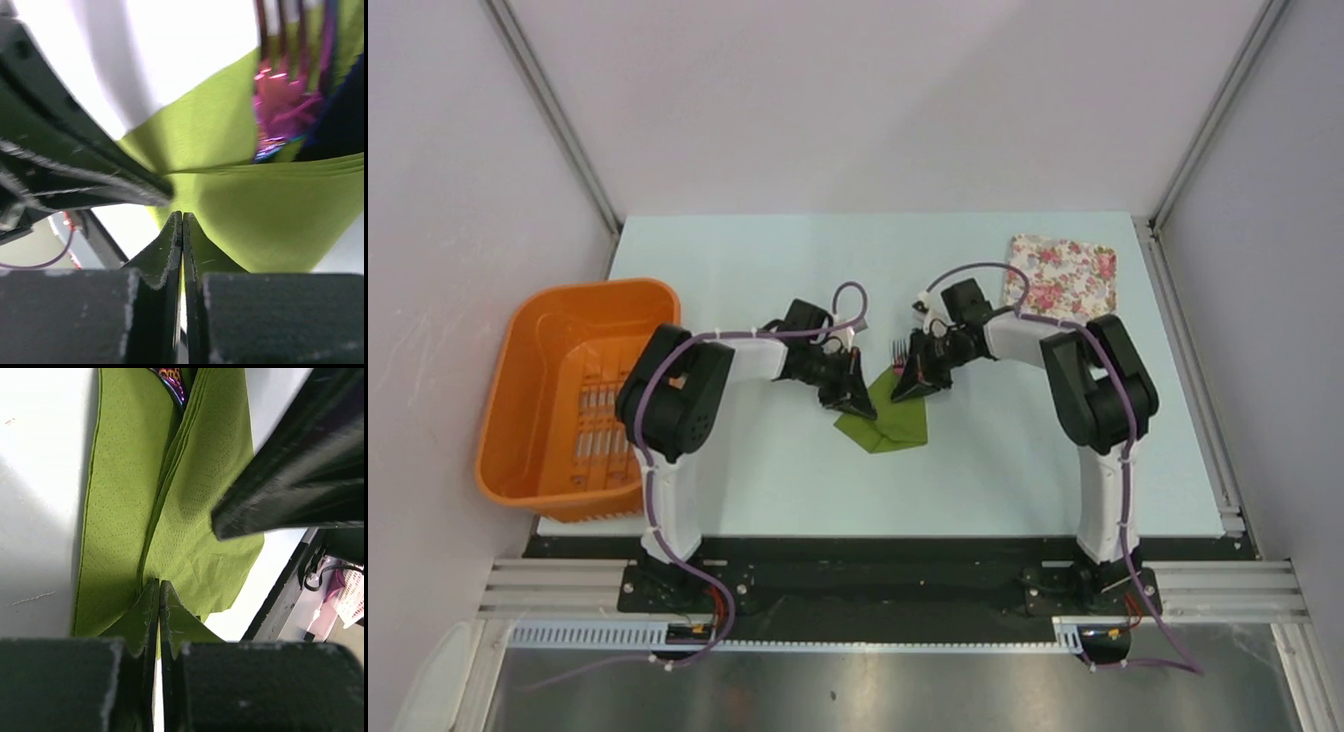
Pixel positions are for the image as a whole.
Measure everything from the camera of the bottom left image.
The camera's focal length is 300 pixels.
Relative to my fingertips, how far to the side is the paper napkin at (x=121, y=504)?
1.4 centimetres to the left
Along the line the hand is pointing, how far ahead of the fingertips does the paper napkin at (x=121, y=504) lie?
0.6 centimetres
